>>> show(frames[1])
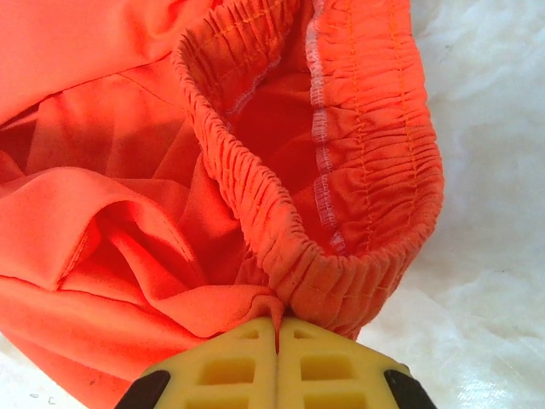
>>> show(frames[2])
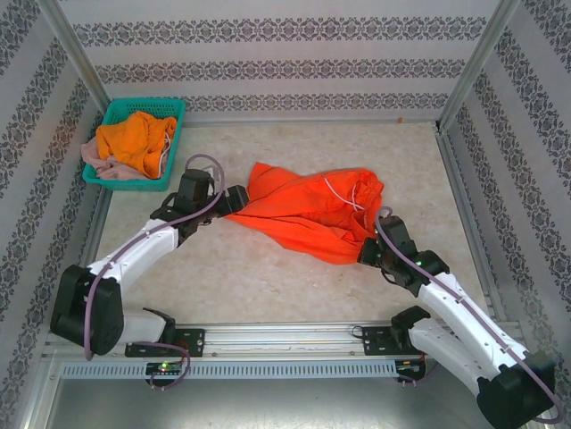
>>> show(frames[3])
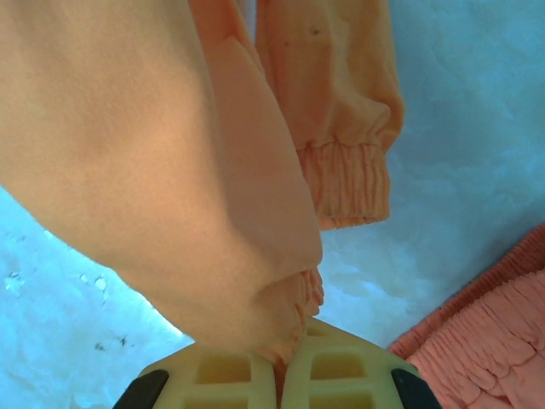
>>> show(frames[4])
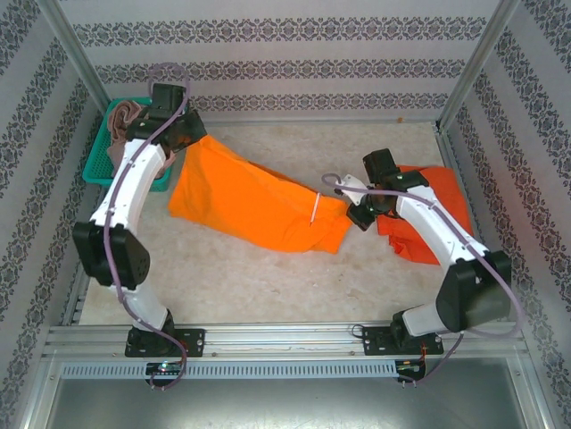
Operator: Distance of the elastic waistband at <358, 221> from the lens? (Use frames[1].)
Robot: Around 5.8 in.
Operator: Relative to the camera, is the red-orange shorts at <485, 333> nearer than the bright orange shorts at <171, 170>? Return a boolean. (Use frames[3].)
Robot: False
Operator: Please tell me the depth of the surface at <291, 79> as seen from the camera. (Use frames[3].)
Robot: The depth is 6.5 in.
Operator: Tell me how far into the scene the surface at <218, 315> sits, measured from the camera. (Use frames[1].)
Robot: Estimated at 3.6 in.
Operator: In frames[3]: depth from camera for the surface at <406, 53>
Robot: Maybe 8.3 in.
